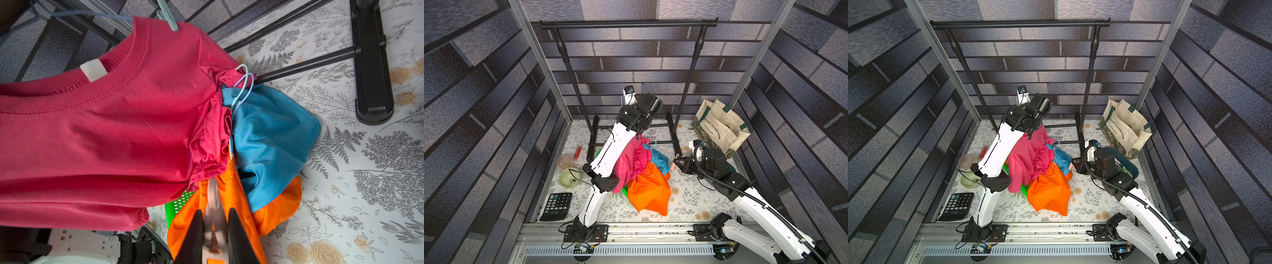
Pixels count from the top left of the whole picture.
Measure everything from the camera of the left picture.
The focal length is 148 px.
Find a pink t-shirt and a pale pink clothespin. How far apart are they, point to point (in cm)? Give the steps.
Pink t-shirt: pixel (109, 127), depth ≈ 24.6 cm
Pale pink clothespin: pixel (213, 198), depth ≈ 9.0 cm
Gap across the image ≈ 17.8 cm
Depth gap = 24.6 − 9.0 = 15.6 cm
Total distance = √(gap across the image² + depth gap²) = √(17.8² + 15.6²) = 23.7 cm
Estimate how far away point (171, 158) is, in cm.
29.7
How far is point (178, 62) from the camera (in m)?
0.288
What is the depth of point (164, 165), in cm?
28.6
